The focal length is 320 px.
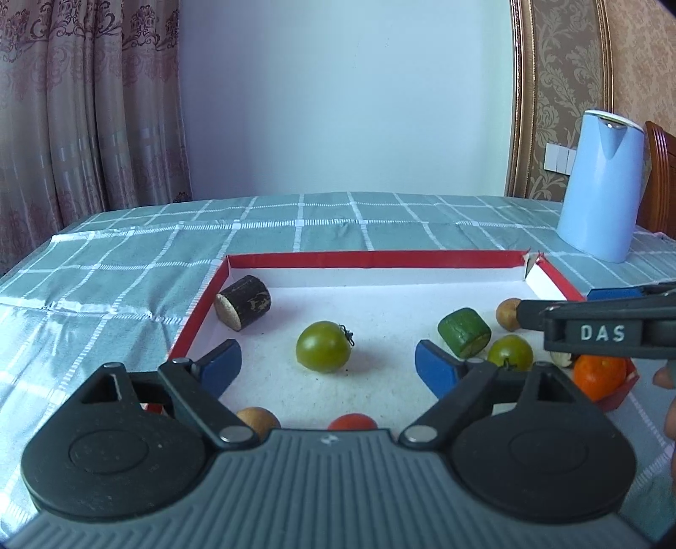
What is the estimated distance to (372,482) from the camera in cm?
4.7

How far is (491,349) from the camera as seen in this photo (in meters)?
0.186

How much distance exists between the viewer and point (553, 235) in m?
0.438

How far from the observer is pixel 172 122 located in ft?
3.499

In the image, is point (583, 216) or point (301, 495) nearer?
point (301, 495)

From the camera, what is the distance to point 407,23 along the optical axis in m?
0.792

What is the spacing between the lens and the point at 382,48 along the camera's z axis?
856 mm

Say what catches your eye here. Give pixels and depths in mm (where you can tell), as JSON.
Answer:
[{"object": "orange", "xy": [600, 376]}, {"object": "green tomato", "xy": [323, 346], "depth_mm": 192}, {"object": "red tomato", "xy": [353, 422]}, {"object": "red-rimmed white tray", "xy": [372, 259], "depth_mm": 292}, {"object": "brown round fruit", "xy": [509, 313], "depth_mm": 225}]

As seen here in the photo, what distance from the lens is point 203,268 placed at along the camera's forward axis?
334 mm

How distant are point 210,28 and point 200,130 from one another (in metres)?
0.436

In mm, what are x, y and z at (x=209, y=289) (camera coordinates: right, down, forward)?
(-98, 17, 244)

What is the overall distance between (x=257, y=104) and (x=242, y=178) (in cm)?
29.7

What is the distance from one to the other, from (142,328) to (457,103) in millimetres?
1064

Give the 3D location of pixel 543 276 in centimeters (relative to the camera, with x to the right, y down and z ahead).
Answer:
(22.0, 0.9, 27.0)

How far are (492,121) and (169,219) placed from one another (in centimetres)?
100.2

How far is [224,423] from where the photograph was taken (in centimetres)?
6.4

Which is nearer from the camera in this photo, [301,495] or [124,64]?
[301,495]

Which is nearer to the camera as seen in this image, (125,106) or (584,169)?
(584,169)
